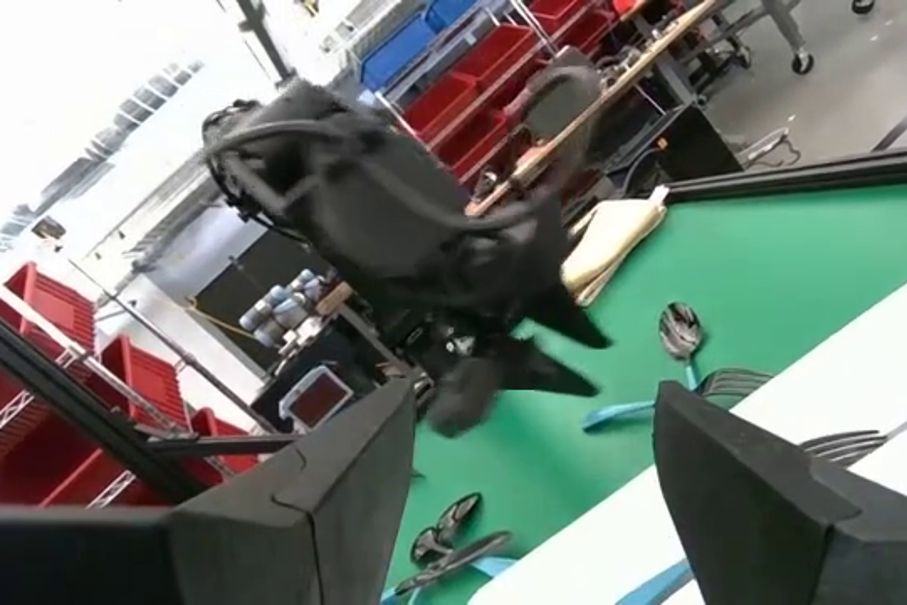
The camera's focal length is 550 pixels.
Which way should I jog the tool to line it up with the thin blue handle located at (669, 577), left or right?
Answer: Right.
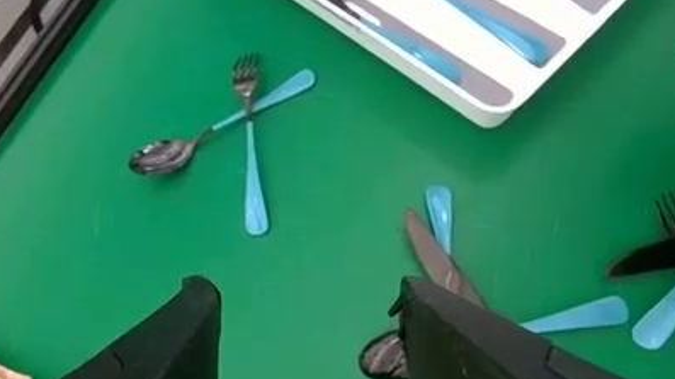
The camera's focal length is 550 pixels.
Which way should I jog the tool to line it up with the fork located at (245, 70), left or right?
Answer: Left.
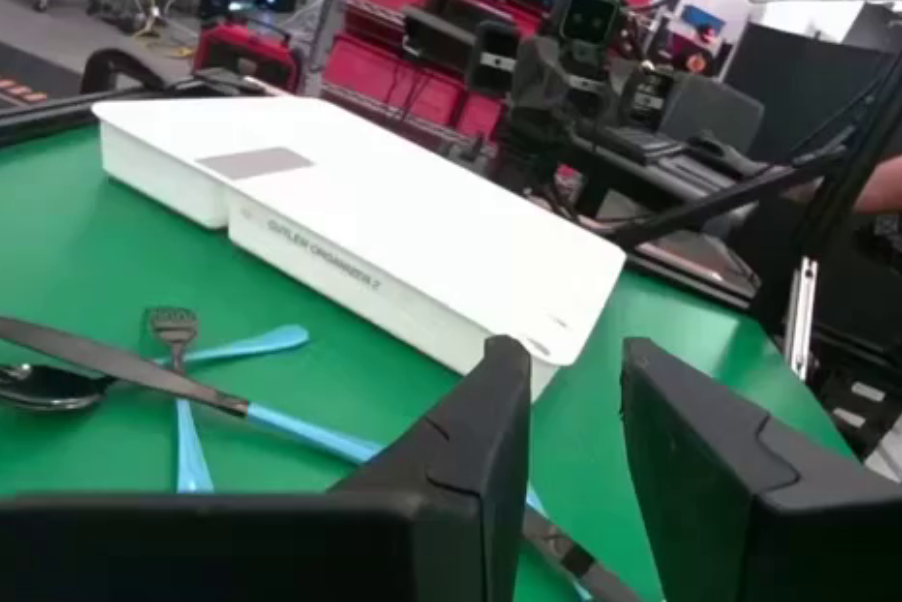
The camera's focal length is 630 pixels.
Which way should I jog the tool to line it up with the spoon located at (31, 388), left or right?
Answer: Left.
